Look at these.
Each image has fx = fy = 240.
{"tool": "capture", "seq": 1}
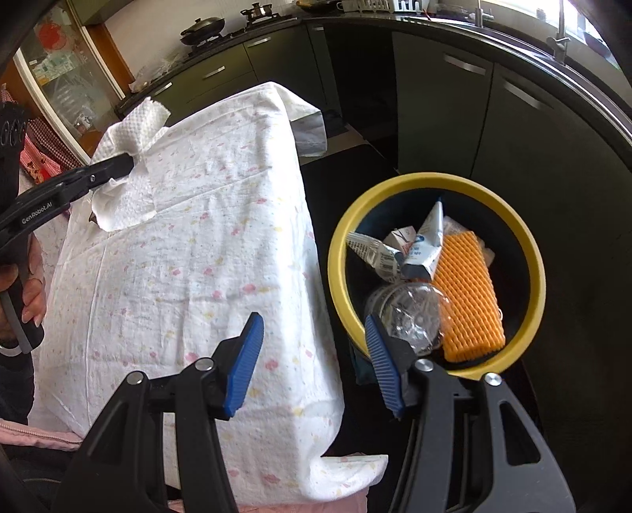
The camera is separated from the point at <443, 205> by 257 mm.
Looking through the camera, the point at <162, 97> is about 1004 mm away.
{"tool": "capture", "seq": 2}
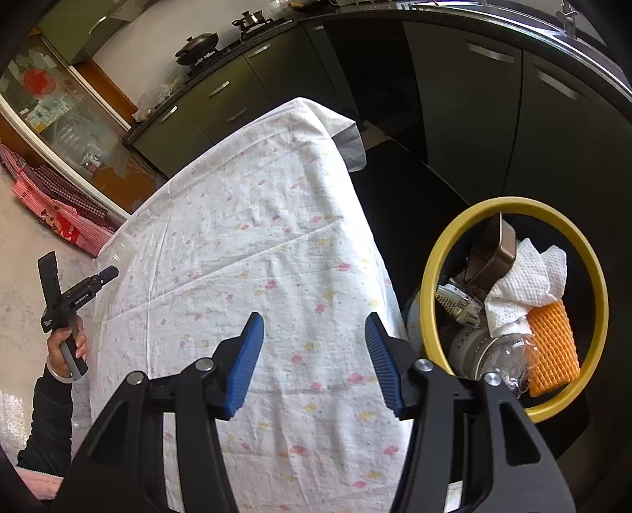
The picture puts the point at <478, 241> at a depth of 220 mm.
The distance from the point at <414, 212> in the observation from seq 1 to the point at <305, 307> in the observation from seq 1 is 179 mm.
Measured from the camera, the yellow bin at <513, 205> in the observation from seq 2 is 189 mm away.
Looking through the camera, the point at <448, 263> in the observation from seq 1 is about 210 mm away.
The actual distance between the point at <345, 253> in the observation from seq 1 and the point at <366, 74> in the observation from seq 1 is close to 957 mm.
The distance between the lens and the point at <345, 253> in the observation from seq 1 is 232 mm.
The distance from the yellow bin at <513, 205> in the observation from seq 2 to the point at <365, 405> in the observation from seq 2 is 242 mm.
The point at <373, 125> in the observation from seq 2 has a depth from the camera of 1233 mm.
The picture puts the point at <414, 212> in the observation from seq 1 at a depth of 273 mm.
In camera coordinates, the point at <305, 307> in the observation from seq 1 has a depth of 197 mm.
